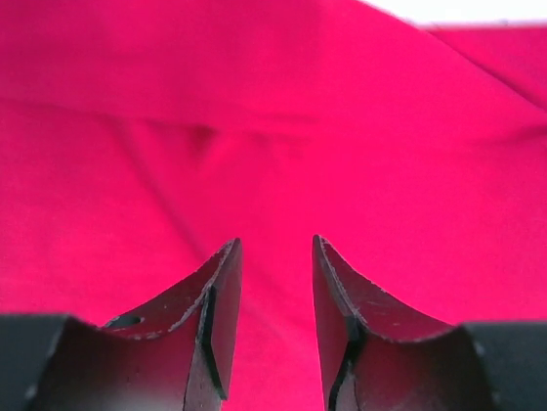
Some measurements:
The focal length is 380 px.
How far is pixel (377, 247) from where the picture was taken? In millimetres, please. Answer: 288 millimetres.
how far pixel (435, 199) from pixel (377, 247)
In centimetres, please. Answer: 5.7 centimetres.
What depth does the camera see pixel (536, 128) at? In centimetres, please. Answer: 28.8 centimetres.
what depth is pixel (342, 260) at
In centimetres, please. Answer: 11.8 centimetres.
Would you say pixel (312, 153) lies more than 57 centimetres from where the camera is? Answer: No.
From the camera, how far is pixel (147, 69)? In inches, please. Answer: 8.1 inches.
